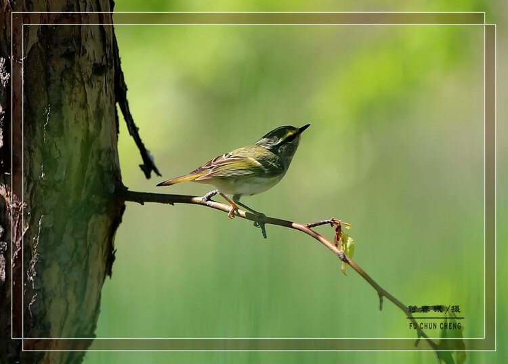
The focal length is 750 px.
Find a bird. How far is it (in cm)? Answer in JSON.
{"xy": [248, 167], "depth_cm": 50.4}
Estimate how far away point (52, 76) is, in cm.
45.6
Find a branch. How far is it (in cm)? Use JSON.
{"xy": [292, 225], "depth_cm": 42.9}
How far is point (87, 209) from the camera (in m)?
0.475
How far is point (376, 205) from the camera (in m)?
0.470
